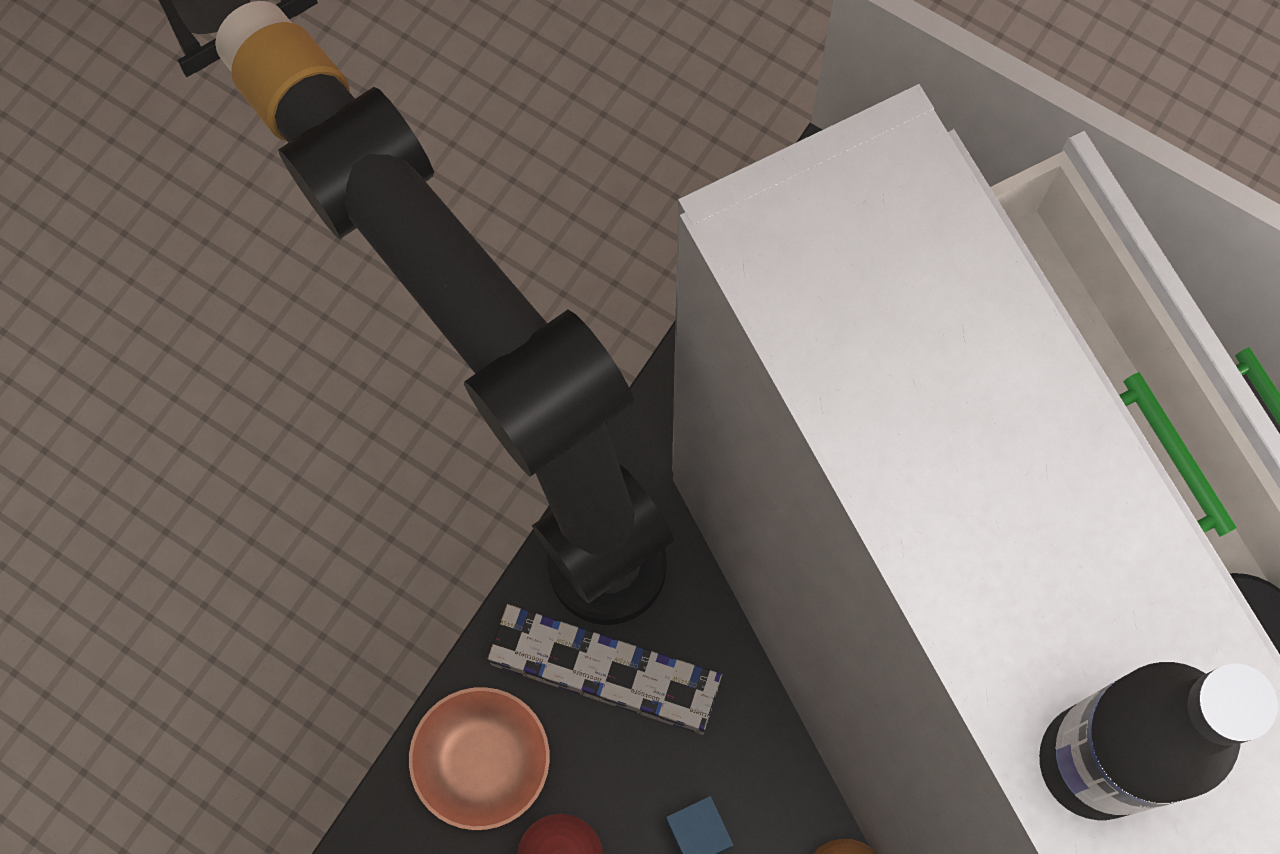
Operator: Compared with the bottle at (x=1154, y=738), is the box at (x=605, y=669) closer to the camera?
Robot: No
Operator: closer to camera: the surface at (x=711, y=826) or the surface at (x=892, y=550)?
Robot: The surface at (x=892, y=550)
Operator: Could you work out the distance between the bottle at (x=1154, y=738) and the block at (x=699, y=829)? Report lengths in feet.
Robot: 2.4 feet
